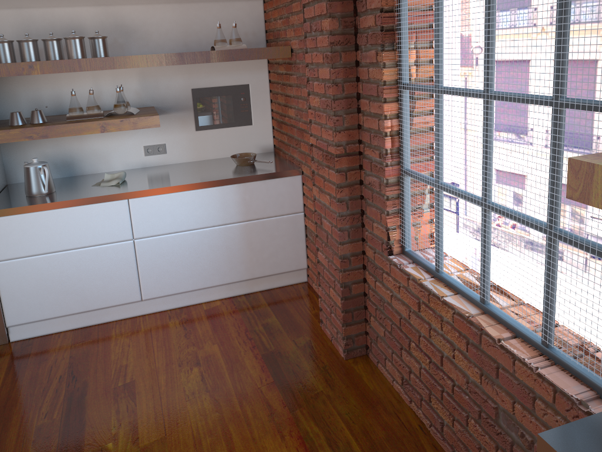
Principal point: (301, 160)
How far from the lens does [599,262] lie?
525cm

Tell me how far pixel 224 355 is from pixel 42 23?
8.37 ft

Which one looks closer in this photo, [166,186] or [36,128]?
[36,128]

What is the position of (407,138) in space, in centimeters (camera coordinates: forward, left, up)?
(228, -47, 10)

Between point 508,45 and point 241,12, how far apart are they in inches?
131

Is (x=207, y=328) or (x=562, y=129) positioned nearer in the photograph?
(x=562, y=129)

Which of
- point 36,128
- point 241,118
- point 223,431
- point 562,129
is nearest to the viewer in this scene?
point 562,129

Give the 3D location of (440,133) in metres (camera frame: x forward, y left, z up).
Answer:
(2.03, -0.55, 0.11)

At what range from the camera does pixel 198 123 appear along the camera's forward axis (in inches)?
160

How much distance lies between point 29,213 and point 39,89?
3.30 ft

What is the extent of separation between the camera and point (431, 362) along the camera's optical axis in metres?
2.23

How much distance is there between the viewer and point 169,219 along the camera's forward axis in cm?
341

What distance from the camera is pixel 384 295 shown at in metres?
2.58

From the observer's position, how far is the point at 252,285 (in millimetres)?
3702

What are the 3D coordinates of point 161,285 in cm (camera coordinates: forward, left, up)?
(347, 93, -84)

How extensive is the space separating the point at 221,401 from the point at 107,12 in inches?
107

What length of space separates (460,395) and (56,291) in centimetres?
250

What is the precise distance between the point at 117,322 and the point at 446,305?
7.55 ft

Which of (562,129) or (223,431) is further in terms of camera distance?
(223,431)

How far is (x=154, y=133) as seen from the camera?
3.97m

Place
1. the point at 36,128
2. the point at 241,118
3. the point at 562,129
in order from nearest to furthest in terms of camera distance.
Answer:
1. the point at 562,129
2. the point at 36,128
3. the point at 241,118

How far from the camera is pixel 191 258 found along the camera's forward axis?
3.50 m

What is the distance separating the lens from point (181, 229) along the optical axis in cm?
344
